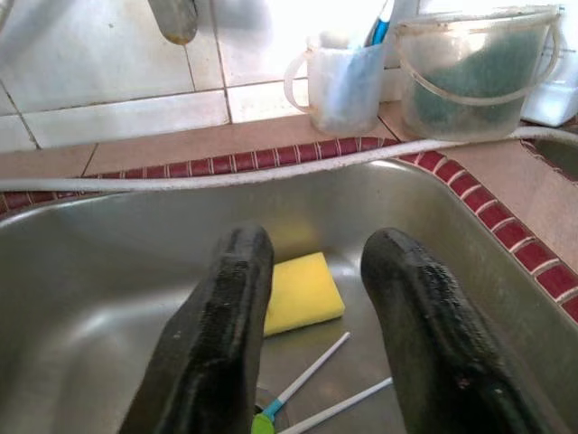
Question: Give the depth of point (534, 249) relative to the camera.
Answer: Roughly 8.8 in from the viewpoint.

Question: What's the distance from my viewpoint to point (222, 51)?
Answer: Approximately 13.2 in.

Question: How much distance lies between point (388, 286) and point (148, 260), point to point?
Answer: About 12.5 in.

